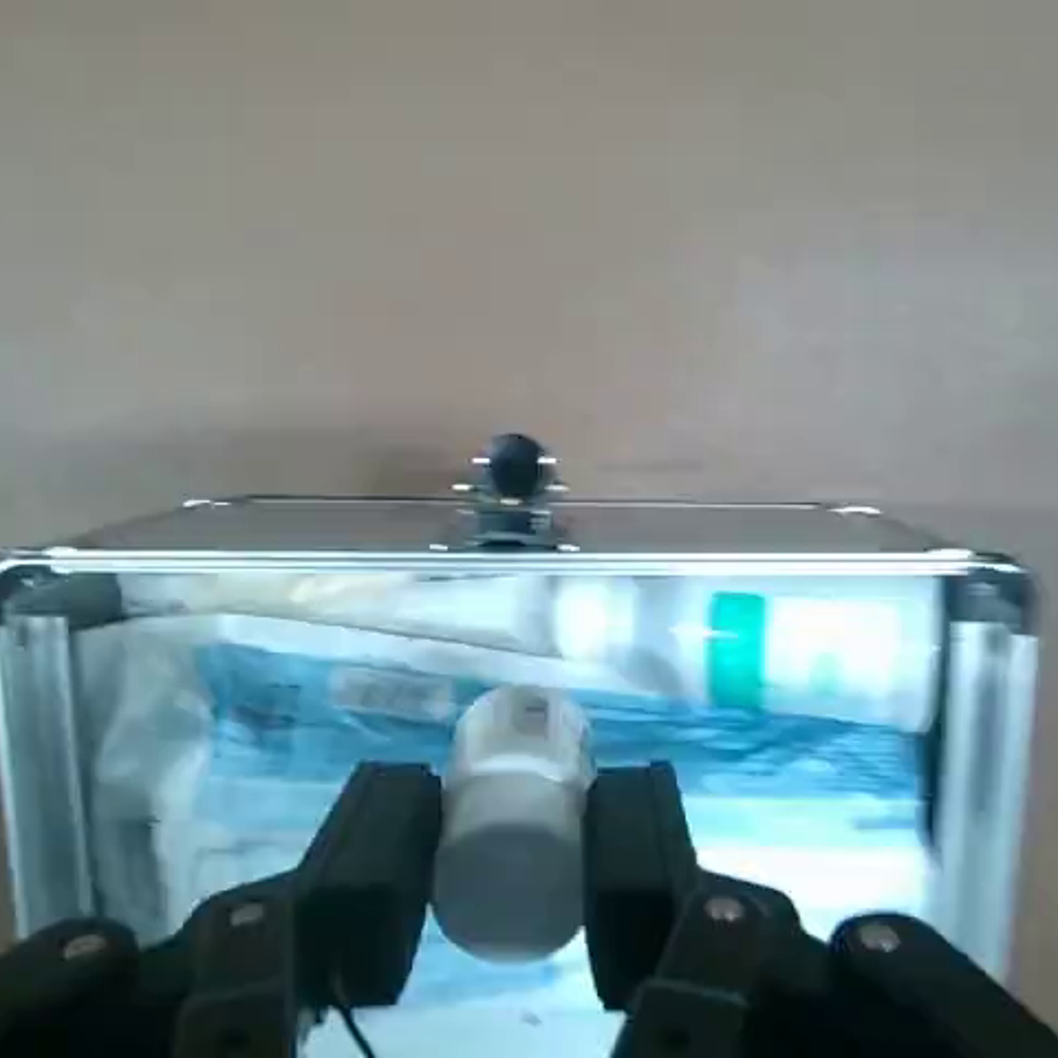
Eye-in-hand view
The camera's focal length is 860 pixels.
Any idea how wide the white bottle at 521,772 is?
0.020 meters

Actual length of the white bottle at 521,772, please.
0.045 meters

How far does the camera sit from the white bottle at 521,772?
0.130 meters

